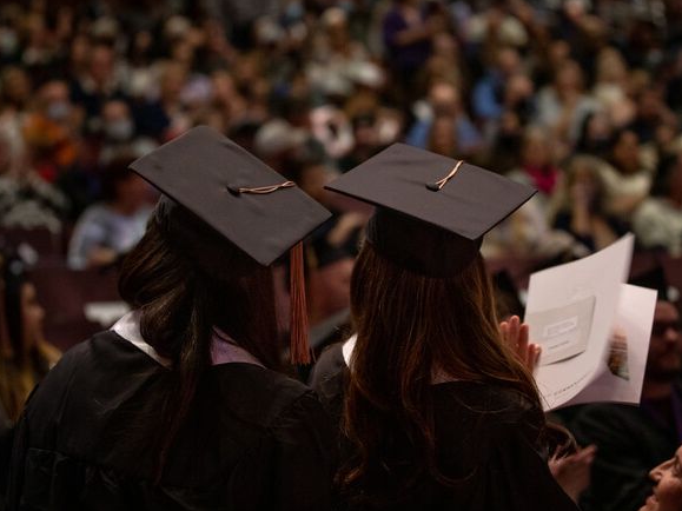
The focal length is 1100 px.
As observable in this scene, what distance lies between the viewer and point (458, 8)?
13.3 meters

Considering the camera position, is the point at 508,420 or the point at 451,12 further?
the point at 451,12

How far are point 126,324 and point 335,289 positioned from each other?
2452mm

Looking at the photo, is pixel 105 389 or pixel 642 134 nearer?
pixel 105 389

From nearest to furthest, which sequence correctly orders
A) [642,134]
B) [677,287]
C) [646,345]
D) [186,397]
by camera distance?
[186,397] < [646,345] < [677,287] < [642,134]

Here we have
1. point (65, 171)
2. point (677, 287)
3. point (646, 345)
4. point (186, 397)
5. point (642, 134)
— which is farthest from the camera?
point (642, 134)

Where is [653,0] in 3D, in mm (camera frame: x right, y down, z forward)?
(4302, -3515, 15117)

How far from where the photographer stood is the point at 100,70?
33.7ft

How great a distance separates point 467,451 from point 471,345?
0.66ft

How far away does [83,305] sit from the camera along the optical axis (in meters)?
5.33

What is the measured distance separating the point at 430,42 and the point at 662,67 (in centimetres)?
322

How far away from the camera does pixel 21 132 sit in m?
8.63

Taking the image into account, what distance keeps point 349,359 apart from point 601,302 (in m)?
0.67

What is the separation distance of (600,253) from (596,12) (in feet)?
41.6

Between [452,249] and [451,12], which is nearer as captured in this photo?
[452,249]

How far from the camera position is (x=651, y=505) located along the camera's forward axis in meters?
2.29

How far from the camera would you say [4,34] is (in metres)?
11.9

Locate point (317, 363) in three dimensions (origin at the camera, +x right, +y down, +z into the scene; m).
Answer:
(-0.05, 0.23, 2.37)

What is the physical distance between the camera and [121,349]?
2.01 metres

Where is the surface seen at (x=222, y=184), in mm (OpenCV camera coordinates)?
(-223, -134, 2059)

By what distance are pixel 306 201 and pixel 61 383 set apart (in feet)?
1.85

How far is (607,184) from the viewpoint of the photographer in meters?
8.13

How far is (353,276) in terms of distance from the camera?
222cm
